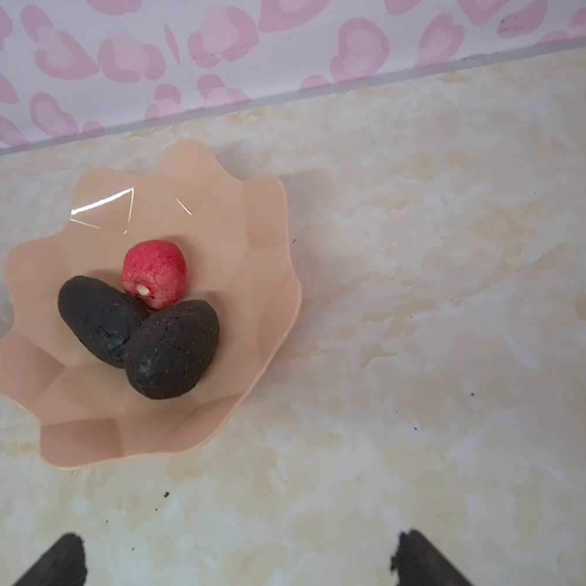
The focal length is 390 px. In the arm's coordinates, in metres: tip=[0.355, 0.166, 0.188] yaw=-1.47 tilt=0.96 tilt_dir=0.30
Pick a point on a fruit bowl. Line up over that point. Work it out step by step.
Fruit bowl: pixel (45, 272)
Spot straight below the gripper: (311, 546)
Gap right in the picture ≈ -0.205 m
Gap up in the picture ≈ 0.200 m
Picture right, in the arm's axes = (cos(yaw), sin(yaw)) = (cos(-1.47), sin(-1.47)) = (0.101, -0.995)
Picture up, in the arm's axes = (-sin(yaw), cos(yaw)) = (0.995, 0.101)
Move = gap right × picture right + gap up × picture up = -0.205 × (0.101, -0.995) + 0.200 × (0.995, 0.101) = (0.178, 0.224) m
Goal = tip + move = (0.355, 0.166) + (0.178, 0.224) = (0.533, 0.390) m
Distance to move = √(0.178² + 0.224²) = 0.286 m
Lined up already (within 0.02 m)? 0.286 ≥ 0.02, so no
